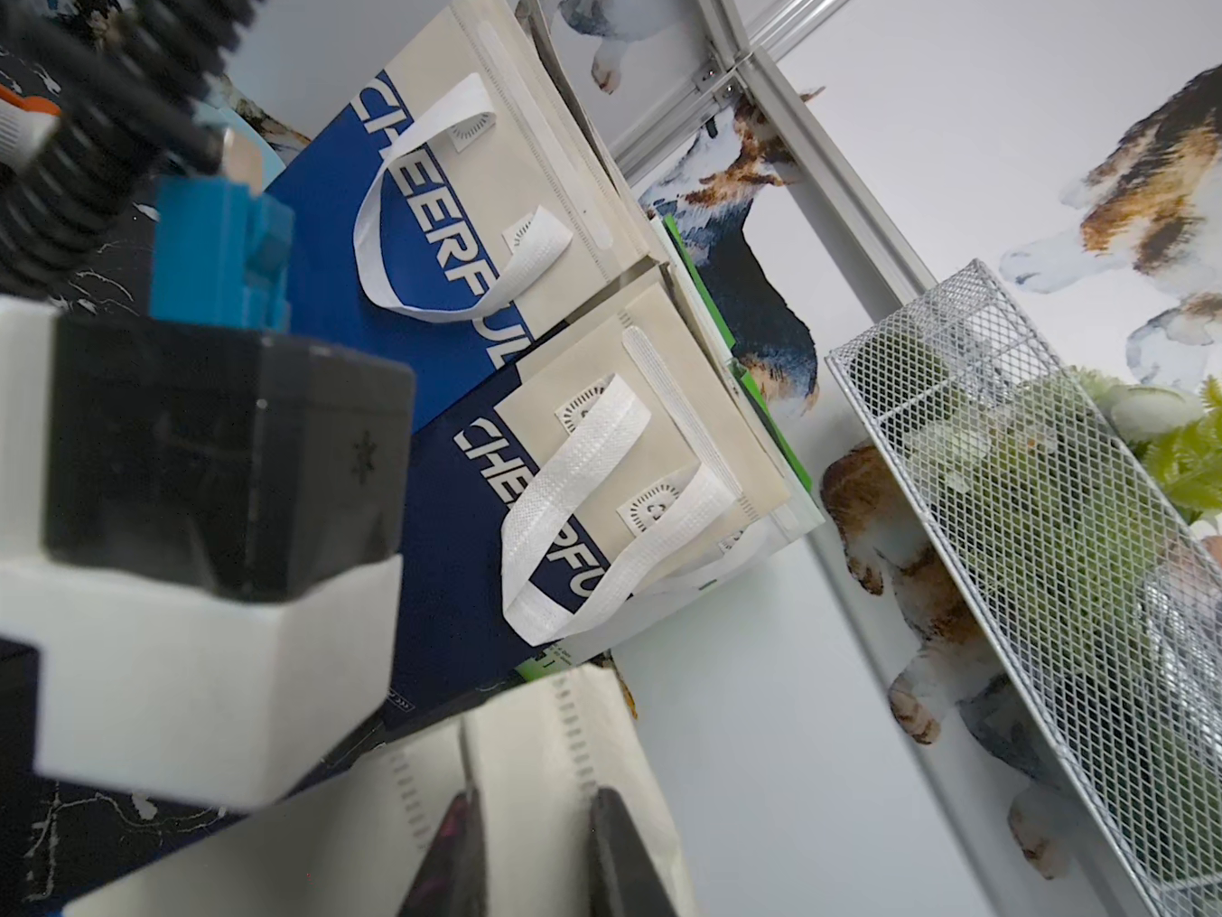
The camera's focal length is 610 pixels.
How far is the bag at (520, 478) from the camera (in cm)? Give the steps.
Physical size ≈ 11.9 cm
Edge pixels: (469, 395), (607, 618)
Size in pixels = √((607 - 469)² + (618 - 395)²) = 262 px
Distance from the camera = focal length · physical size / size in pixels = 610 · 11.9 / 262 = 27.7 cm
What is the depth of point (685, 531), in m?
0.281
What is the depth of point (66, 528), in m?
0.061
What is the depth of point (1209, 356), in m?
0.423
